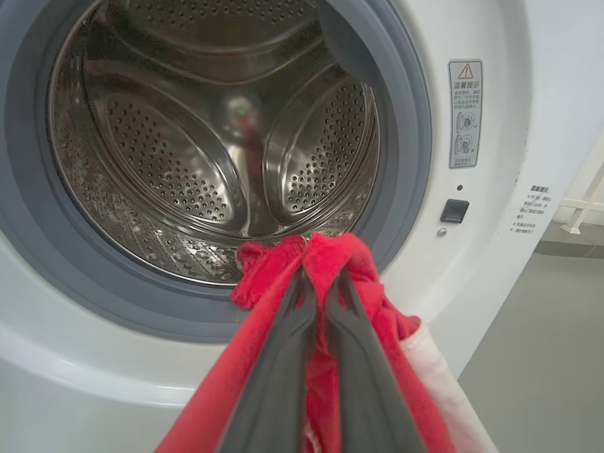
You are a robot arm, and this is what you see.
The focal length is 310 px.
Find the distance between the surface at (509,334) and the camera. Approximately 78.1 cm
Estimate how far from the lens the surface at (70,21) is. Approximately 18.5 cm
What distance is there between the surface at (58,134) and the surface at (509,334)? Approximately 98.2 cm
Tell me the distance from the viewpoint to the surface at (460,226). Approximately 27.1 cm
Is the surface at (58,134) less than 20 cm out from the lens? No
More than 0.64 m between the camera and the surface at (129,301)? No
